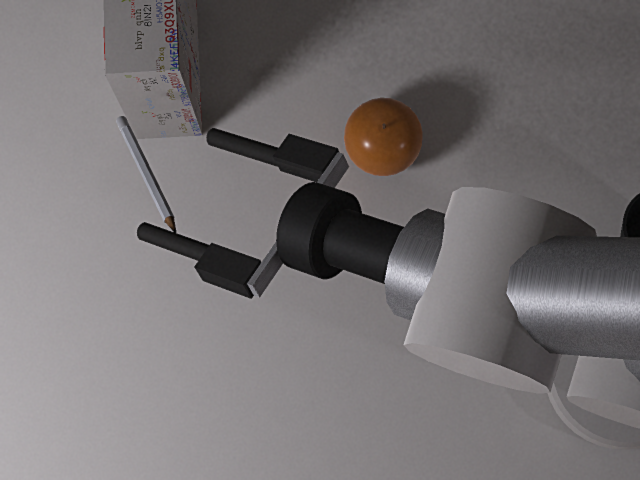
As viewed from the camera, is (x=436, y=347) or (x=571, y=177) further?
(x=571, y=177)

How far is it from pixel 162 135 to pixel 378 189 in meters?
0.204

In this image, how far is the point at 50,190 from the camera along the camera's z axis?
5.184 ft

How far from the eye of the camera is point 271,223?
5.150 feet

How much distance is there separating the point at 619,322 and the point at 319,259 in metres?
0.257

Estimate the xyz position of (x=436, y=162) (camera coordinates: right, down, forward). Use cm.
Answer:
(10.7, -7.1, 157.7)

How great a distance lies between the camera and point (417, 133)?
1531mm

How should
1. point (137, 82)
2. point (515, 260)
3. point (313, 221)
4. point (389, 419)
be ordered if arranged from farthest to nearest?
point (389, 419), point (137, 82), point (313, 221), point (515, 260)

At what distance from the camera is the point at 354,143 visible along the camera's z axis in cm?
152.7

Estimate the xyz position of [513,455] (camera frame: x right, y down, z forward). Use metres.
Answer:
(0.172, 0.191, 1.525)

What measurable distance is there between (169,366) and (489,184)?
33.5 cm

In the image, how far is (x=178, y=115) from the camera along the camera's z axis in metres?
1.514

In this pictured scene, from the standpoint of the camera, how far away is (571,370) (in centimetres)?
150.3

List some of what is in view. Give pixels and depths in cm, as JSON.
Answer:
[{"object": "pencil", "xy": [146, 172], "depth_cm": 136.0}]

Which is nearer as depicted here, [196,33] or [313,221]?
[313,221]

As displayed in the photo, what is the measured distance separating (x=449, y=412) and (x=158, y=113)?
0.370 metres

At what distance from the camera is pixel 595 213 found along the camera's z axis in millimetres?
1565

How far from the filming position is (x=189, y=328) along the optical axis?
1.553 meters
